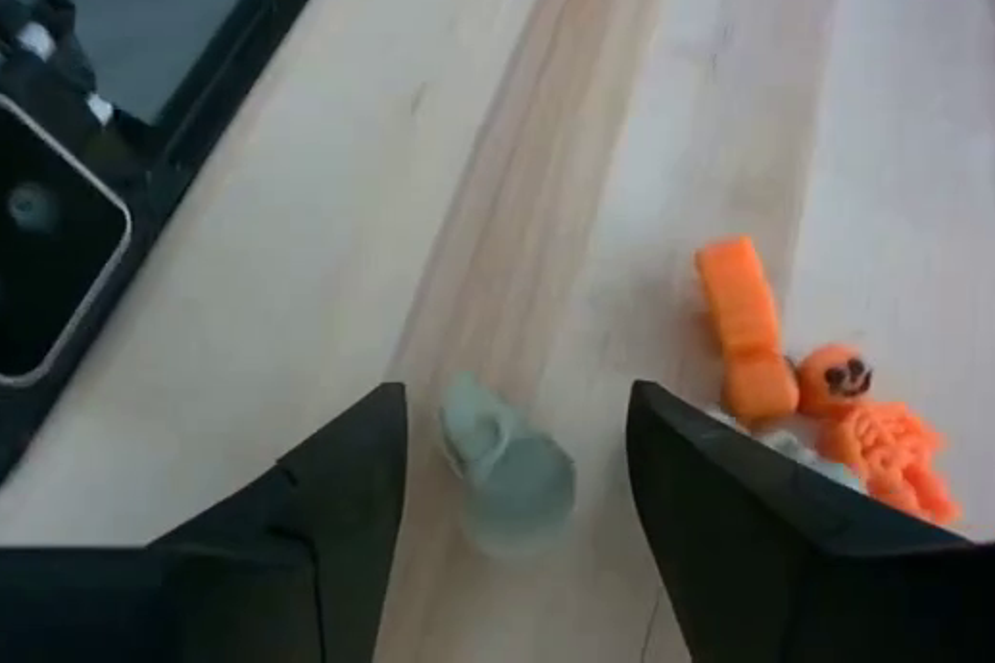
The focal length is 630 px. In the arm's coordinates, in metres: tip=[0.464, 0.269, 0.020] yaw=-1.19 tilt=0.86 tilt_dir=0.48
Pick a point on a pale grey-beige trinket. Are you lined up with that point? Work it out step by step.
Pale grey-beige trinket: pixel (509, 475)
Spot straight below the gripper: (533, 439)
Error right in the image: about -0.005 m
Error up in the image: about -0.007 m
Image right, in the arm's axes = (cos(yaw), sin(yaw)) = (cos(-1.19), sin(-1.19)) = (0.372, -0.928)
Image up, in the arm's axes = (-sin(yaw), cos(yaw)) = (0.928, 0.372)
Move = error right * image right + error up * image up = -0.005 * (0.372, -0.928) + (-0.007) * (0.928, 0.372) = (-0.008, 0.002) m
Goal = tip + move = (0.464, 0.269) + (-0.008, 0.002) = (0.456, 0.271) m
Length of the move = sqrt((-0.008)^2 + 0.002^2) = 0.008 m
Lined up (within 0.02 m)? 0.008 < 0.02, so yes
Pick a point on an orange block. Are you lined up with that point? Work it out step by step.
Orange block: pixel (744, 327)
Spot straight below the gripper: (533, 439)
Error right in the image: about 0.040 m
Error up in the image: about 0.019 m
Image right, in the arm's axes = (cos(yaw), sin(yaw)) = (cos(-1.19), sin(-1.19)) = (0.372, -0.928)
Image up, in the arm's axes = (-sin(yaw), cos(yaw)) = (0.928, 0.372)
Move = error right * image right + error up * image up = 0.040 * (0.372, -0.928) + 0.019 * (0.928, 0.372) = (0.033, -0.030) m
Goal = tip + move = (0.464, 0.269) + (0.033, -0.030) = (0.497, 0.239) m
Length of the move = sqrt(0.033^2 + (-0.030)^2) = 0.045 m
Lined up (within 0.02 m)? 0.045 >= 0.02, so no
